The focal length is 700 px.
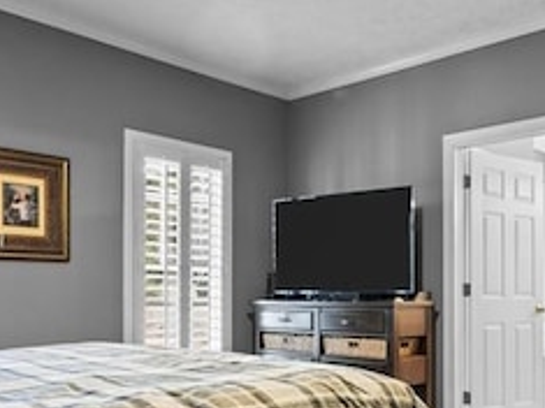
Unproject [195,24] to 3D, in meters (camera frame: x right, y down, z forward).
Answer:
(-0.44, -1.10, 4.70)

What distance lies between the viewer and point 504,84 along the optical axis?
4.48 m

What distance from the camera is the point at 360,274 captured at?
16.1ft

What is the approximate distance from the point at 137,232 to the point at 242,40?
1.47 meters

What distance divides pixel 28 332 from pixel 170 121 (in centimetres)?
176

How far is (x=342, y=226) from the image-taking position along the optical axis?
5.10m

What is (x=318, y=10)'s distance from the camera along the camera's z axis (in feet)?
14.3

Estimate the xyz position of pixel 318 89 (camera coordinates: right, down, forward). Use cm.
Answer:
(41, -90, 576)

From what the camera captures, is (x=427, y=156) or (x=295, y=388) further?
(x=427, y=156)

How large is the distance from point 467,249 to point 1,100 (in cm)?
302

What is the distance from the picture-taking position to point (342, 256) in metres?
5.05

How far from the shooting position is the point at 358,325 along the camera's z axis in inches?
185

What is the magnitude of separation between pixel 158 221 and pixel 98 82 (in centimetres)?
97

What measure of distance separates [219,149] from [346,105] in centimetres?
104

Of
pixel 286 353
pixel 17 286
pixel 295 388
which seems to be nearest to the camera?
pixel 295 388

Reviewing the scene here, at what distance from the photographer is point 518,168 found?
16.8ft

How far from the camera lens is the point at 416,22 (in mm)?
4456

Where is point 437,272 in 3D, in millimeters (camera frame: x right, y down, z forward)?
(1169, 483, 4788)

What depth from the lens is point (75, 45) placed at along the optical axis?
4808 mm

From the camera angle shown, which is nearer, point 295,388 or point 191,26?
point 295,388

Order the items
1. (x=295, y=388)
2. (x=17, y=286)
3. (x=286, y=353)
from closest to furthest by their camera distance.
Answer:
(x=295, y=388) < (x=17, y=286) < (x=286, y=353)

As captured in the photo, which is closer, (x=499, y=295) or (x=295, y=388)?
(x=295, y=388)

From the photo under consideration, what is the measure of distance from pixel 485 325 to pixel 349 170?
63.1 inches
